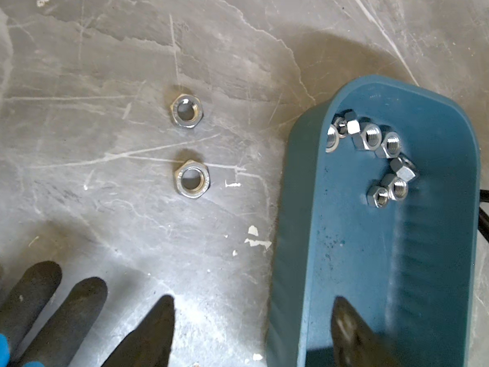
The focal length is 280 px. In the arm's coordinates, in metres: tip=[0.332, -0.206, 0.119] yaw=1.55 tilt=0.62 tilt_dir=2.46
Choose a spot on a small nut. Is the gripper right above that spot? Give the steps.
Small nut: at (403, 167)
Spot straight below the gripper: (185, 231)
Error right in the image ≈ 0.198 m
Error up in the image ≈ 0.041 m
Image right, in the arm's axes = (cos(yaw), sin(yaw)) = (cos(1.55), sin(1.55)) = (0.021, 1.000)
Image up, in the arm's axes = (-sin(yaw), cos(yaw)) = (-1.000, 0.021)
Move = error right · image right + error up · image up = 0.198 · (0.021, 1.000) + 0.041 · (-1.000, 0.021) = (-0.037, 0.199) m
Target = tip + move = (0.332, -0.206) + (-0.037, 0.199) = (0.295, -0.007) m
Length of the move = √((-0.037)² + 0.199²) = 0.202 m
Lined up (within 0.02 m)? 0.202 ≥ 0.02, so no
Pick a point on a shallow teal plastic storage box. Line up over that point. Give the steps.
Shallow teal plastic storage box: at (392, 258)
Spot straight below the gripper: (185, 231)
Error right in the image ≈ 0.204 m
Error up in the image ≈ -0.044 m
Image right, in the arm's axes = (cos(yaw), sin(yaw)) = (cos(1.55), sin(1.55)) = (0.021, 1.000)
Image up, in the arm's axes = (-sin(yaw), cos(yaw)) = (-1.000, 0.021)
Move = error right · image right + error up · image up = 0.204 · (0.021, 1.000) + (-0.044) · (-1.000, 0.021) = (0.048, 0.203) m
Target = tip + move = (0.332, -0.206) + (0.048, 0.203) = (0.380, -0.003) m
Length of the move = √(0.048² + 0.203²) = 0.209 m
Already lined up (within 0.02 m)? 0.209 ≥ 0.02, so no
